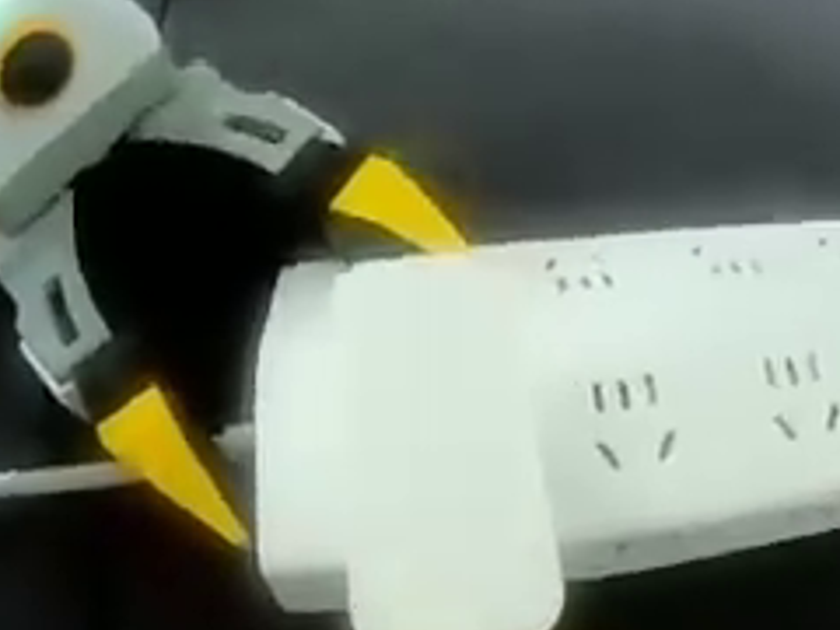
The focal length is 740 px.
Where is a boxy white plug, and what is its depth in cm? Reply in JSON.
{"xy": [404, 463], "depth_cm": 11.0}
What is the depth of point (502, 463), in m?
0.108
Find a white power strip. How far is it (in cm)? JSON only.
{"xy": [778, 407], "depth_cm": 16.9}
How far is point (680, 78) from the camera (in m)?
0.363
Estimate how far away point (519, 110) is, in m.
0.333
